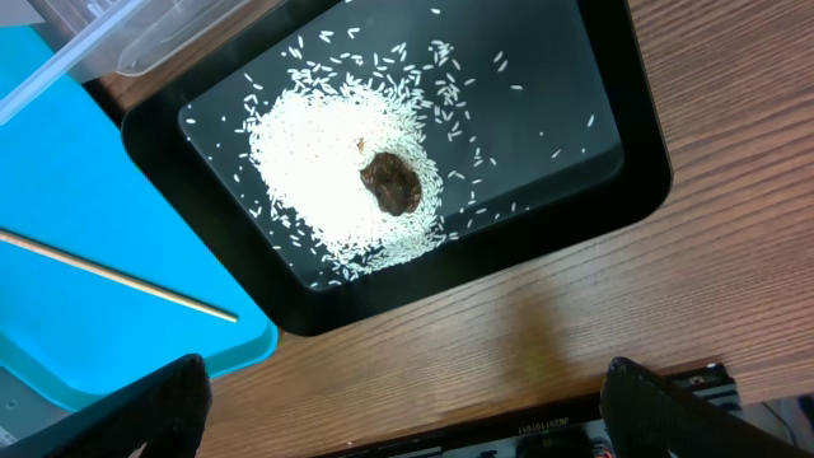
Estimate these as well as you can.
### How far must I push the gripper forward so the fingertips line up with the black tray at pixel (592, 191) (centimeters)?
around 17.6 cm

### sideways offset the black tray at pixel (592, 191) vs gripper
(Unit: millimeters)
right: 118 mm

